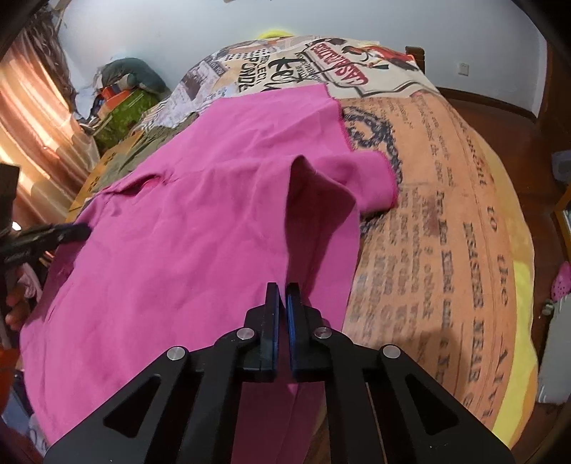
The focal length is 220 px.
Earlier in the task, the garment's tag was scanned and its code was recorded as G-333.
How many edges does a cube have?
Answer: 12 edges
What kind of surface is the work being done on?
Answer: A surface covered with patterned fabric, possibly a bed
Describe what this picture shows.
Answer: Black gripper fingers reach over a piece of pink cloth spread on patterned fabric, with a pale wall and a brown floor in the background.
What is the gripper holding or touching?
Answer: Pink cloth
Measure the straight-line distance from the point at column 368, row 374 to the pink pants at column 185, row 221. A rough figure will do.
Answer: 0.14 m
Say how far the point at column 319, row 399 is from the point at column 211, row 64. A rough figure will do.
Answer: 0.75 m
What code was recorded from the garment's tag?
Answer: The recorded code was G-333.
